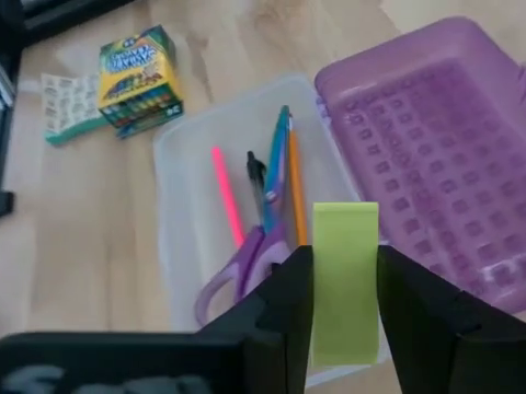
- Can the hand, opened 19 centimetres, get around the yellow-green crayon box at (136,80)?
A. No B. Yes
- B
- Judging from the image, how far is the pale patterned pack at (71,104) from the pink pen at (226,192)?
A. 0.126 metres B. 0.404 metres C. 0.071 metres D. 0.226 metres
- D
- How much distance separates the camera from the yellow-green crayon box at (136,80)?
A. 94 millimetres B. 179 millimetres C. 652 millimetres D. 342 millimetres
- D
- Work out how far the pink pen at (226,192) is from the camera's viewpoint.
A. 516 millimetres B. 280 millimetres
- B
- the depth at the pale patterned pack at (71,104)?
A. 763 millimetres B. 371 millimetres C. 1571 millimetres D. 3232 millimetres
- B
